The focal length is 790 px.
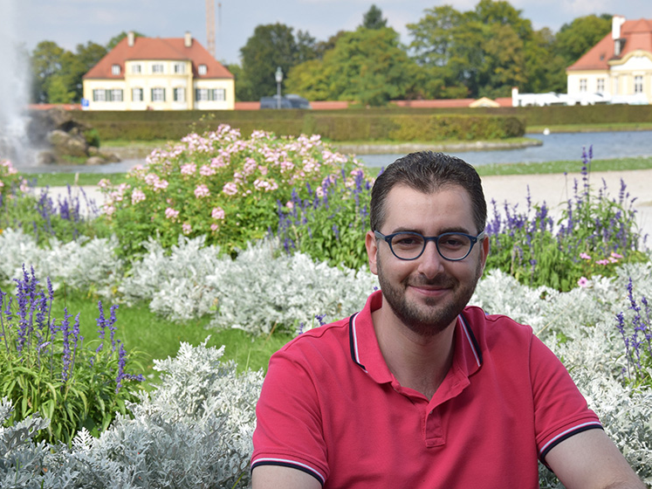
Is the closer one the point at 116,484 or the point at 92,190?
the point at 116,484

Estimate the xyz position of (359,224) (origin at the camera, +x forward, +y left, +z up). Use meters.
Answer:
(5.97, -0.25, 0.15)

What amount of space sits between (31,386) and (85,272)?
2922mm

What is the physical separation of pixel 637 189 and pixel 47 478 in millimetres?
12646

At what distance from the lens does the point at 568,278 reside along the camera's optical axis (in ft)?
18.1

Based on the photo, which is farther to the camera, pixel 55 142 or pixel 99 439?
pixel 55 142

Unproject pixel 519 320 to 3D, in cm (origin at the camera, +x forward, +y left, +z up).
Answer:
(421, -103, -40)

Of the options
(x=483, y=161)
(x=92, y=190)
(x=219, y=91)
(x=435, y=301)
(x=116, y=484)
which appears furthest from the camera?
(x=219, y=91)

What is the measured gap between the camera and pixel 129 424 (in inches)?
99.7

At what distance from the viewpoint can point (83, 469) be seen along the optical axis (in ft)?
7.39

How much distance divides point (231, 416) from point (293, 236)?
3493 millimetres

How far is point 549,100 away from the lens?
64.7m

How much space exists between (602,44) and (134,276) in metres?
74.5

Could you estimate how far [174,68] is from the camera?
6173 cm

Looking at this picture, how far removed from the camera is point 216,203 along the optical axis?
6.64 meters

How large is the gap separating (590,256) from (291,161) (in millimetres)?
2726

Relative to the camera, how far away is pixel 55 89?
214 feet

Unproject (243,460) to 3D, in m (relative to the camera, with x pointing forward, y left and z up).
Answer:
(2.41, 0.25, -0.66)

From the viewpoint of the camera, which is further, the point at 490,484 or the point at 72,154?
the point at 72,154

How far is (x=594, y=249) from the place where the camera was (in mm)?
5820

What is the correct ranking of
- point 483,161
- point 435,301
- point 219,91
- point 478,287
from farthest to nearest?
point 219,91
point 483,161
point 478,287
point 435,301

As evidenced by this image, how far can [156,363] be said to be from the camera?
325 cm

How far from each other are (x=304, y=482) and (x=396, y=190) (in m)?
0.64
